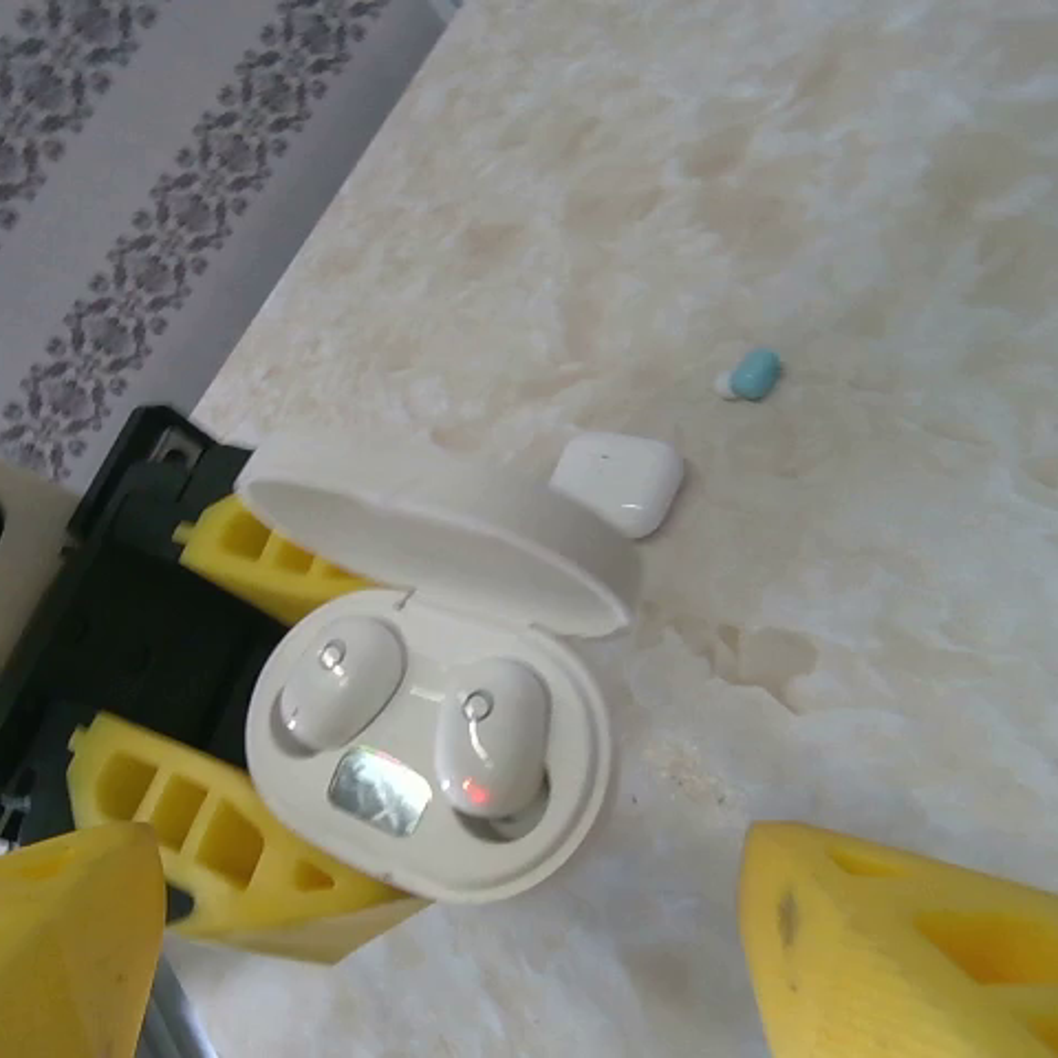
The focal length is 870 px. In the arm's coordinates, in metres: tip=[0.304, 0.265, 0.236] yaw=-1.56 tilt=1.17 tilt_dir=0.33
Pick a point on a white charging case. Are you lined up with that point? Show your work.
White charging case: at (501, 567)
Going straight down, the gripper lands at: (563, 903)
Offset right in the image ~ 0.007 m, after correcting for the viewing angle (in raw pixels, the point is left of the landing spot)
Offset up in the image ~ 0.037 m
Image right, in the arm's axes = (cos(yaw), sin(yaw)) = (cos(-1.56), sin(-1.56)) = (0.011, -1.000)
Image up, in the arm's axes = (-sin(yaw), cos(yaw)) = (1.000, 0.011)
Move = offset right * image right + offset up * image up = 0.007 * (0.011, -1.000) + 0.037 * (1.000, 0.011) = (0.037, -0.007) m
Goal = tip + move = (0.304, 0.265) + (0.037, -0.007) = (0.341, 0.258) m
Length of the move = sqrt(0.037**2 + (-0.007)**2) = 0.038 m
Lined up (within 0.02 m)? 0.038 >= 0.02, so no
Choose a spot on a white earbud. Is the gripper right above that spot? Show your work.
White earbud: at (492, 726)
Going straight down, the gripper lands at: (563, 903)
Offset right in the image ~ -0.003 m
Offset up in the image ~ 0.022 m
Image right, in the arm's axes = (cos(yaw), sin(yaw)) = (cos(-1.56), sin(-1.56)) = (0.011, -1.000)
Image up, in the arm's axes = (-sin(yaw), cos(yaw)) = (1.000, 0.011)
Move = offset right * image right + offset up * image up = -0.003 * (0.011, -1.000) + 0.022 * (1.000, 0.011) = (0.022, 0.003) m
Goal = tip + move = (0.304, 0.265) + (0.022, 0.003) = (0.326, 0.268) m
Length of the move = sqrt(0.022**2 + 0.003**2) = 0.022 m
Lined up (within 0.02 m)? 0.022 >= 0.02, so no
